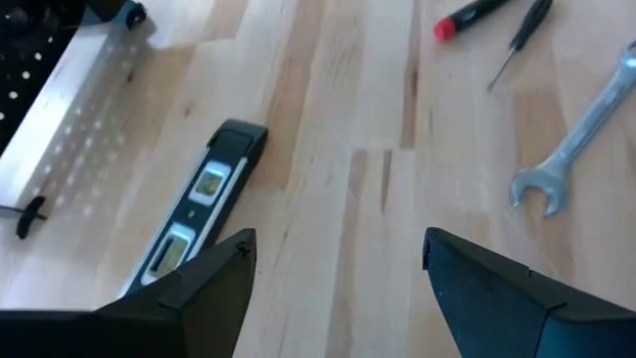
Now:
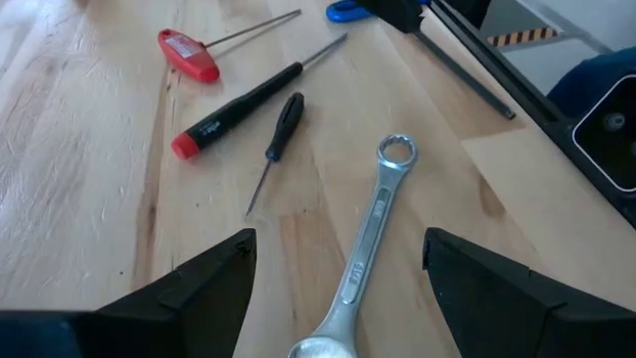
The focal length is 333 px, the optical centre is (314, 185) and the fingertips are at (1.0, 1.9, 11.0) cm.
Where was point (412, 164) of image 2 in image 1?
out of view
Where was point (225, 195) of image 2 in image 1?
[473, 71]
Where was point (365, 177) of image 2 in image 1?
[600, 72]
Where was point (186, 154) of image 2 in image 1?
[445, 35]
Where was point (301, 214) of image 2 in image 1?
[534, 93]
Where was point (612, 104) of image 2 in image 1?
out of view
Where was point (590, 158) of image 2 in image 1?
out of view
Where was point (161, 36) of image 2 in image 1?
out of view
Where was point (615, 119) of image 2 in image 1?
out of view
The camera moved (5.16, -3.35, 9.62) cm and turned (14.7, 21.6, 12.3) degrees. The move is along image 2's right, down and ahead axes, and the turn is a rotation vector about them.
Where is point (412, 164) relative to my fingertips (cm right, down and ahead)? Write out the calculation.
In image 1: out of view, so can't triangulate
Estimated depth: about 18.8 cm
Right of the camera = (x - centre x) * depth / focal length = (412 - 314) * 18.8 / 333 = 5.5 cm
Down from the camera = (y - centre y) * depth / focal length = (164 - 185) * 18.8 / 333 = -1.2 cm
From the fingertips = (right, down, depth) - fingertips = (5.5, -1.2, 18.8) - (1.0, 1.9, 11.0) = (4.5, -3.1, 7.8) cm
Between the fingers? no
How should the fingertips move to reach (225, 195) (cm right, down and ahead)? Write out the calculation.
In image 1: (473, 71)
Lens distortion: small
Without the rotation = (473, 71) rotated by (-14.7, -21.6, -12.3) degrees = (318, 152)
Shift in x = 318 - 225 = 93 px
Pixels from centre = 318 - 314 = 4 px
Depth = (focal length * move right - pixels from centre * move ahead) / shift = (333 * 5.16 - 4 * 9.62) / 93 = (1718.28 - 38.48) / 93 = 1679.8 / 93 = 18.1 cm
Right of the camera = (x - centre x) * depth / focal length = (225 - 314) * 18.1 / 333 = -4.8 cm
Down from the camera = (y - centre y) * depth / focal length = (195 - 185) * 18.1 / 333 = 0.5 cm
From the fingertips = (right, down, depth) - fingertips = (-4.8, 0.5, 18.1) - (1.0, 1.9, 11.0) = (-5.8, -1.4, 7.1) cm
Between the fingers? no
